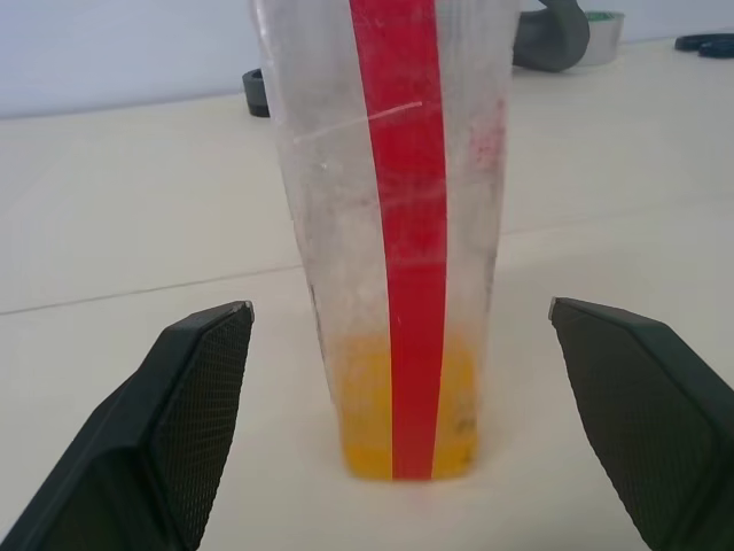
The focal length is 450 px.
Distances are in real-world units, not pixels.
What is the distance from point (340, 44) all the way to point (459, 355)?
7.4 centimetres

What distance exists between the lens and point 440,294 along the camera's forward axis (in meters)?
0.10

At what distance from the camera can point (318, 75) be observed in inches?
3.25

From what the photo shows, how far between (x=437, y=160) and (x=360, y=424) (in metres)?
0.07

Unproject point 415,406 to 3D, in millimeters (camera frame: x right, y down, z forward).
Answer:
(13, 34, 119)

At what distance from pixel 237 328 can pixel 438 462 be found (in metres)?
0.07

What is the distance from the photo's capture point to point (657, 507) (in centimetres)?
6.8

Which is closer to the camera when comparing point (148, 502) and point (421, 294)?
point (148, 502)

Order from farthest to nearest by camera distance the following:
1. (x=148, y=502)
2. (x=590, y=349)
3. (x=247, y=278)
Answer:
1. (x=247, y=278)
2. (x=590, y=349)
3. (x=148, y=502)

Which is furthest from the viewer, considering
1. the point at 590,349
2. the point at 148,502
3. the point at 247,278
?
the point at 247,278

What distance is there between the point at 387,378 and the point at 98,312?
170 millimetres

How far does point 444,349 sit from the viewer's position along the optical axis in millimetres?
110

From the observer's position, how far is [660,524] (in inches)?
2.64

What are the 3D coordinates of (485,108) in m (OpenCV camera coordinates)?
(0.022, -0.032, 0.085)

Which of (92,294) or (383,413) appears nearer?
(383,413)

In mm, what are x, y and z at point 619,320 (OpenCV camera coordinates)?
(44, 7, 78)

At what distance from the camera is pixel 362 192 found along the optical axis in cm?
9.1

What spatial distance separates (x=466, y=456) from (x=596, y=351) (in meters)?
0.07

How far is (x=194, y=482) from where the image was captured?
6.9 centimetres

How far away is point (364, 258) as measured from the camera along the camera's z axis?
98 millimetres

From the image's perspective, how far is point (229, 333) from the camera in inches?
3.37

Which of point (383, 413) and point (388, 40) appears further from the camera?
point (383, 413)
